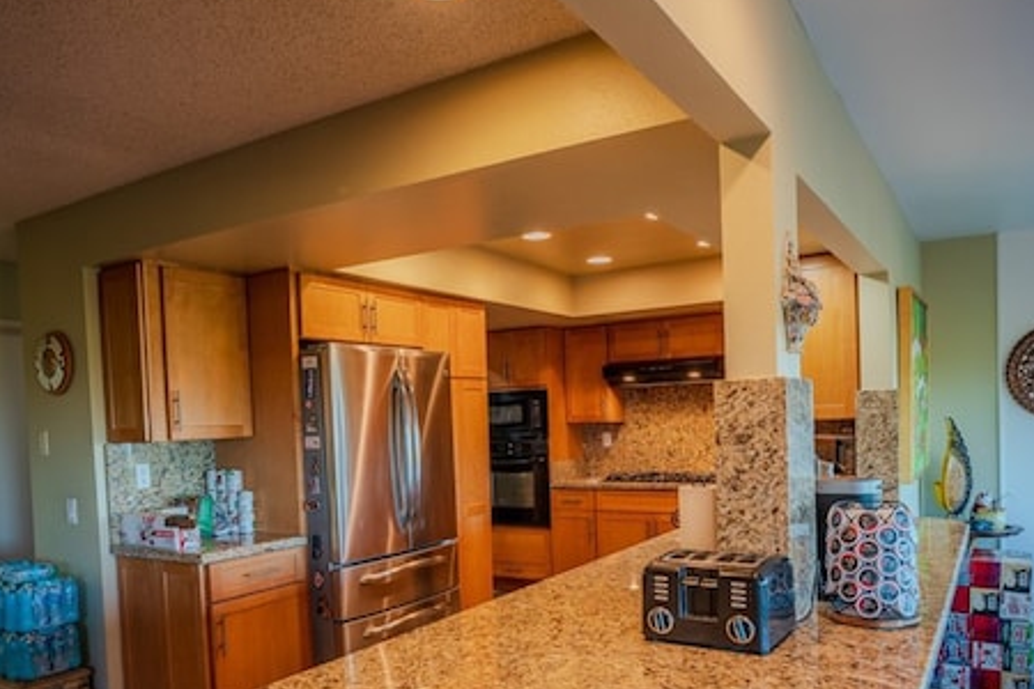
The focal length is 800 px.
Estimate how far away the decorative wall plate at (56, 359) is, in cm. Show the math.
Edge pixels: (54, 330), (53, 395)
Actual size: about 28.7 cm
Size in pixels = sqrt((54 - 53)^2 + (395 - 330)^2) = 65 px
Depth = focal length * actual size / size in pixels = 800 * 28.7 / 65 = 353.2 cm
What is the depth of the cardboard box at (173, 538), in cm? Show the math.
Edge pixels: (146, 539), (201, 541)
Actual size: about 22.2 cm
Size in pixels = sqrt((201 - 146)^2 + (541 - 539)^2) = 55 px
Depth = focal length * actual size / size in pixels = 800 * 22.2 / 55 = 322.9 cm
